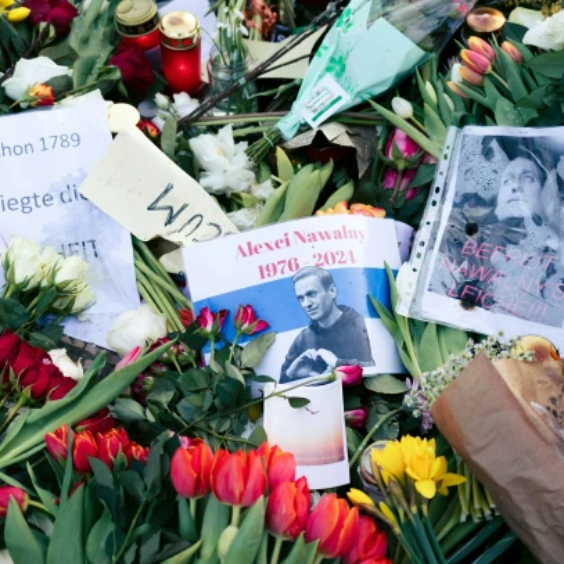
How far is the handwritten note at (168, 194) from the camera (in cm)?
158.7
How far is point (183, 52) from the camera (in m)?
1.774
